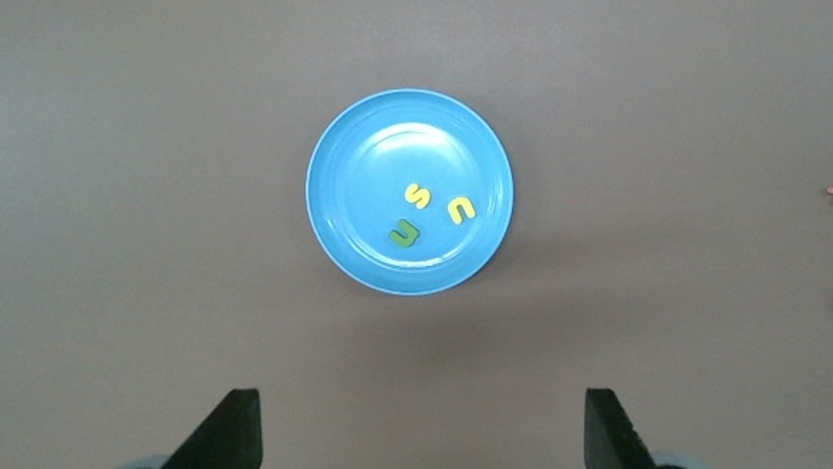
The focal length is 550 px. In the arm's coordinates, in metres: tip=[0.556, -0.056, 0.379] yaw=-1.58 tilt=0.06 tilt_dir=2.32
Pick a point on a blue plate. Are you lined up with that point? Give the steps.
Blue plate: pixel (364, 171)
Spot straight below the gripper: (466, 205)
Error right in the image ≈ -0.100 m
Error up in the image ≈ 0.036 m
Image right, in the arm's axes = (cos(yaw), sin(yaw)) = (cos(-1.58), sin(-1.58)) = (-0.009, -1.000)
Image up, in the arm's axes = (-sin(yaw), cos(yaw)) = (1.000, -0.009)
Move = error right · image right + error up · image up = -0.100 · (-0.009, -1.000) + 0.036 · (1.000, -0.009) = (0.037, 0.100) m
Target = tip + move = (0.556, -0.056) + (0.037, 0.100) = (0.593, 0.044) m
Length of the move = √(0.037² + 0.100²) = 0.107 m
Lined up (within 0.02 m)? 0.107 ≥ 0.02, so no
